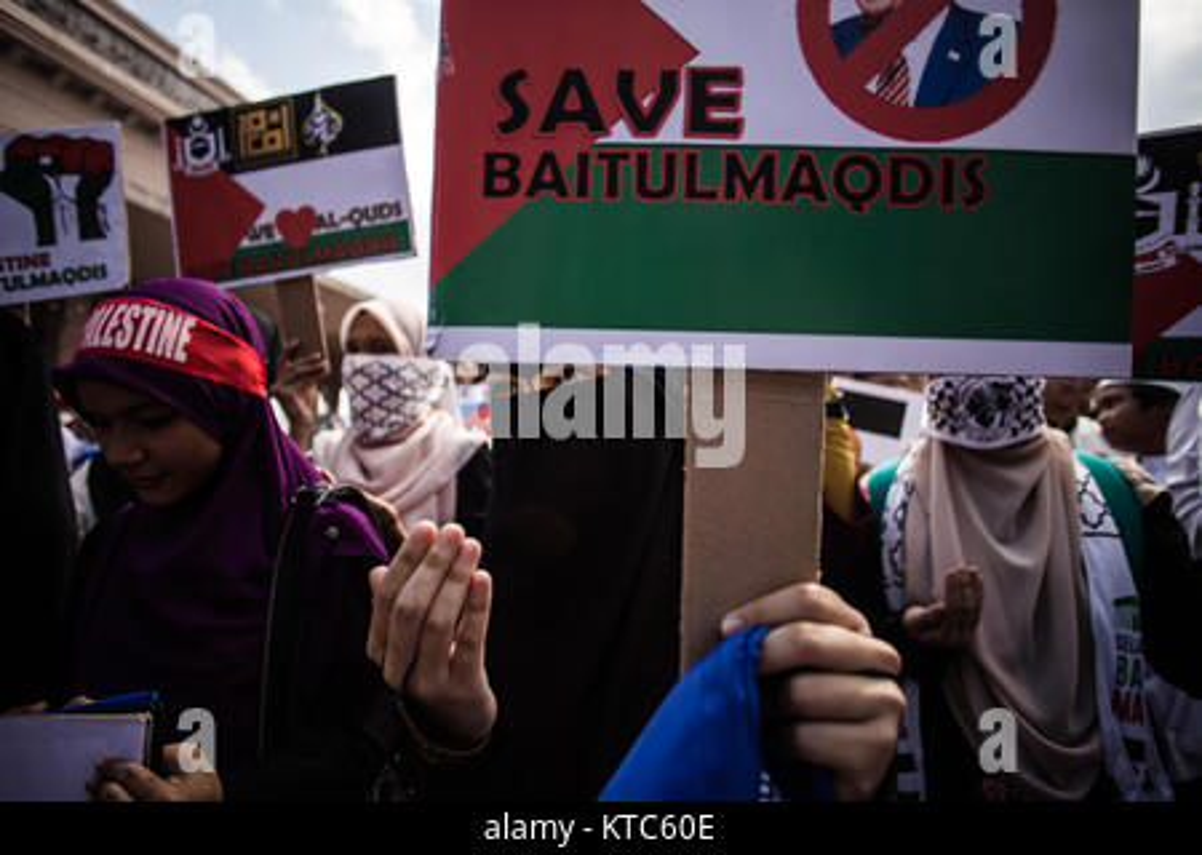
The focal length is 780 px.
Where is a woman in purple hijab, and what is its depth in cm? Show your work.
Position in the image: (223, 554)
Edges: (132, 292), (303, 794)
Span in the image = sqrt((303 - 132)**2 + (794 - 292)**2) = 530 px
Actual span ~ 57.0 cm
Distance = focal length * actual span / span in the image = 780 * 57.0 / 530 = 83.9 cm
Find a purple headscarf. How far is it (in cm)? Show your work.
Position in the image: (190, 546)
Edges: (174, 722), (201, 284)
Span in the image = sqrt((201 - 174)**2 + (722 - 284)**2) = 439 px
Actual span ~ 47.6 cm
Distance = focal length * actual span / span in the image = 780 * 47.6 / 439 = 84.6 cm
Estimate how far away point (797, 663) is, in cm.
47.6
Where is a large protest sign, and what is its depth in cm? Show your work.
Position in the image: (289, 185)
Edges: (174, 212), (402, 158)
Span in the image = sqrt((402 - 174)**2 + (212 - 158)**2) = 234 px
Actual span ~ 44.4 cm
Distance = focal length * actual span / span in the image = 780 * 44.4 / 234 = 148.0 cm
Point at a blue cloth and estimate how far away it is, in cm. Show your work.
Position in the image: (709, 736)
Edges: (602, 800), (770, 629)
Span in the image = sqrt((770 - 602)**2 + (800 - 629)**2) = 240 px
Actual span ~ 14.9 cm
Distance = focal length * actual span / span in the image = 780 * 14.9 / 240 = 48.4 cm
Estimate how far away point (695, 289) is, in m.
0.542
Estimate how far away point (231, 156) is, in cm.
151.4
